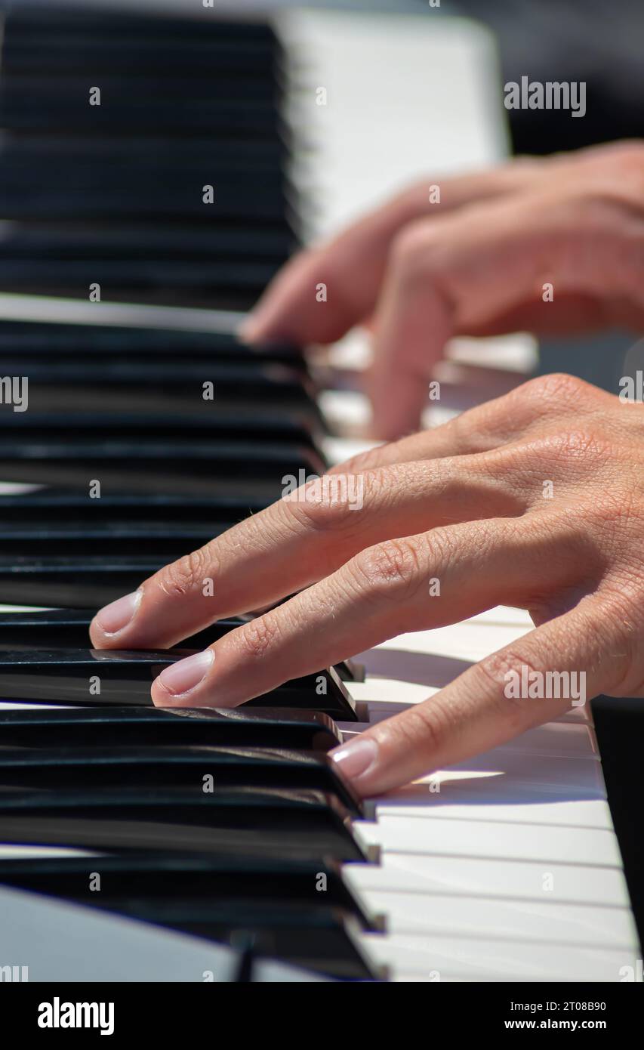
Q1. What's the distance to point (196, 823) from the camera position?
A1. 29.0 cm

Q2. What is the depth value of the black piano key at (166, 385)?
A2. 41.7 cm

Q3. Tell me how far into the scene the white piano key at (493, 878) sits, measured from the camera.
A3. 28.7 cm

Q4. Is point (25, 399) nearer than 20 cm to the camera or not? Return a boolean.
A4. False

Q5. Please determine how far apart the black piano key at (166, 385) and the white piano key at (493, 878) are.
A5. 17.3 cm

